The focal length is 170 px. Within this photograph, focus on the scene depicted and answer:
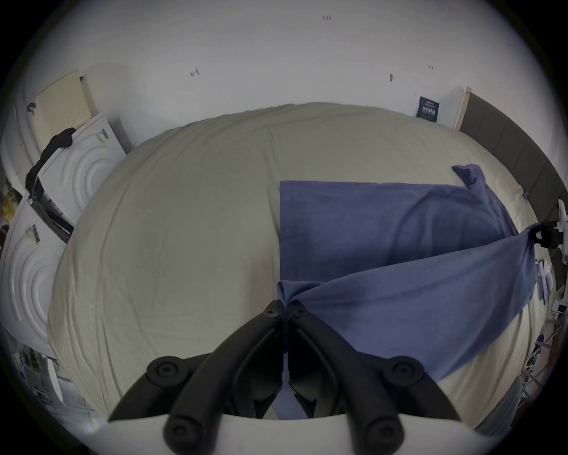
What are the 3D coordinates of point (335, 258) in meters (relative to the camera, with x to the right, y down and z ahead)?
(0.062, 0.036, 0.194)

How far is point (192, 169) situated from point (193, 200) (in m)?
0.125

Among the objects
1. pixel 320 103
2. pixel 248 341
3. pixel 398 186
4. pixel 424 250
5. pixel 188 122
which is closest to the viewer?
pixel 248 341

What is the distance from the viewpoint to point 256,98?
664 mm

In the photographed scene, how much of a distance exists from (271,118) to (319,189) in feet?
1.336

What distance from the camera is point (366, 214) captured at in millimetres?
225

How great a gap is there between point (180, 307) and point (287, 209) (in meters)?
0.201

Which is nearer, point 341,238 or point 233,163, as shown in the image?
point 341,238

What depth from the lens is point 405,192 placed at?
0.245 metres

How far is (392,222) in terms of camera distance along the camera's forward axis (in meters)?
0.211

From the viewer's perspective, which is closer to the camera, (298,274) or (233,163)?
(298,274)

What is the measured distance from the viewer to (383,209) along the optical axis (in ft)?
0.744

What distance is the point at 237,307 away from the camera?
173mm

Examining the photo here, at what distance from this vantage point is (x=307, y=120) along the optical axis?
1.531 ft

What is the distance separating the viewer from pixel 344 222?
21.9 cm

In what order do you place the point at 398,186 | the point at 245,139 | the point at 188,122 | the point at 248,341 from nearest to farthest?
1. the point at 248,341
2. the point at 398,186
3. the point at 245,139
4. the point at 188,122

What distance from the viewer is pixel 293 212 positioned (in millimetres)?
240

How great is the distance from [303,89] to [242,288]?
87.5cm

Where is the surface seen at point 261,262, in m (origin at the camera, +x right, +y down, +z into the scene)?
(-0.027, 0.042, 0.203)

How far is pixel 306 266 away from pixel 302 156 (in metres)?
0.238

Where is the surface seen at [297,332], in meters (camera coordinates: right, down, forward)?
(0.007, 0.054, 0.076)

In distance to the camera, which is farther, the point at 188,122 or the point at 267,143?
the point at 188,122

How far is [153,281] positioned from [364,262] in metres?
0.298
